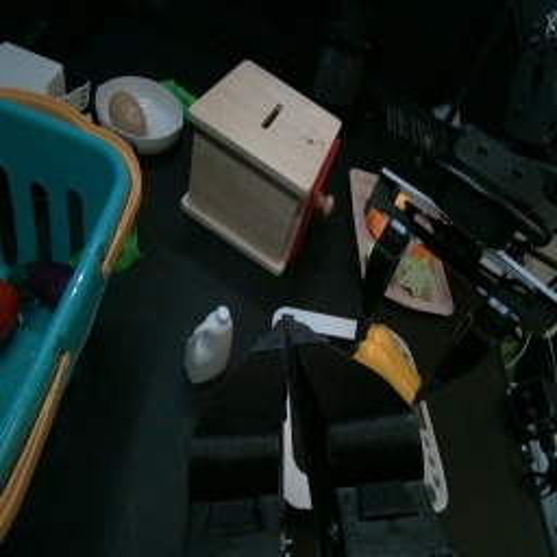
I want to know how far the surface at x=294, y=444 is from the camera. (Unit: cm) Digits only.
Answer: 35.0
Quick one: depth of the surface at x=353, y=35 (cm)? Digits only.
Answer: 65.4
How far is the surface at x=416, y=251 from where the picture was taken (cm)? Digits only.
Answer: 59.7
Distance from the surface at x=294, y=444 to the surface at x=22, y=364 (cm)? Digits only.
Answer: 26.8
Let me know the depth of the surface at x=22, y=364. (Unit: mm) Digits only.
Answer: 318
